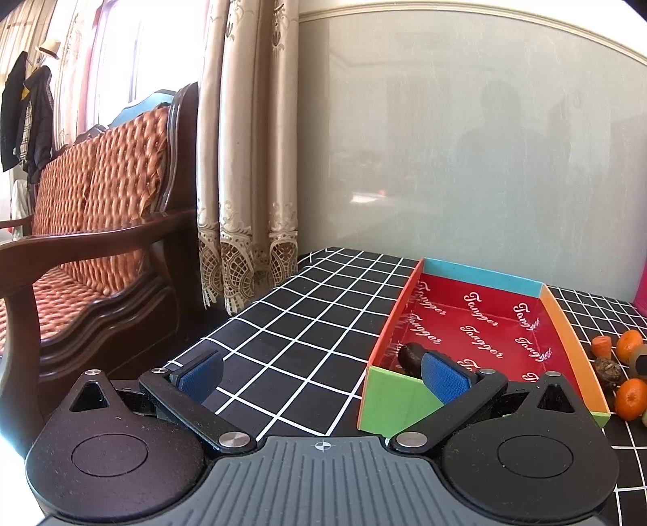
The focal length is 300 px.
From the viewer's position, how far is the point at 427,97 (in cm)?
45.9

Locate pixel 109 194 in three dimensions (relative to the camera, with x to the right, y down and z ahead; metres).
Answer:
(-0.590, -0.233, 0.655)

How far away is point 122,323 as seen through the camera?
1.643 feet

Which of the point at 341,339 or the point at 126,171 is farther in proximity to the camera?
the point at 126,171

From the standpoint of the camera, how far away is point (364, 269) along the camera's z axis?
1.523 ft

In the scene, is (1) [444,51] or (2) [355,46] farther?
(2) [355,46]

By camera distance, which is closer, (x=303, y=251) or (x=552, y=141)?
(x=552, y=141)

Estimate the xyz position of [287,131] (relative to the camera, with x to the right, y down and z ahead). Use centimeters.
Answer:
(-6.8, -27.8, 51.7)

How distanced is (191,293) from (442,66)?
2.303ft

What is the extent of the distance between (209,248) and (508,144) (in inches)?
23.16

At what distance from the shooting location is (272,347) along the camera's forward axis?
266 mm

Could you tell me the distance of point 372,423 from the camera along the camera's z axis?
17.1 cm

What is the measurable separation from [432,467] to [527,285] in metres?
0.329

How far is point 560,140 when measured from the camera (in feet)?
1.224

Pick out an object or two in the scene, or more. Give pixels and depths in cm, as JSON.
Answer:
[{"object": "wooden sofa", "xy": [92, 243], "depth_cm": 38.2}, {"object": "dark fruit", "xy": [409, 358], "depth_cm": 20.5}, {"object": "black checked cloth", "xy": [290, 324], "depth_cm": 30.6}]

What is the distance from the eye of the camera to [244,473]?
0.160 ft

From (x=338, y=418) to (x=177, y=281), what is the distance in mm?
541

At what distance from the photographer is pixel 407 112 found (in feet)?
1.589
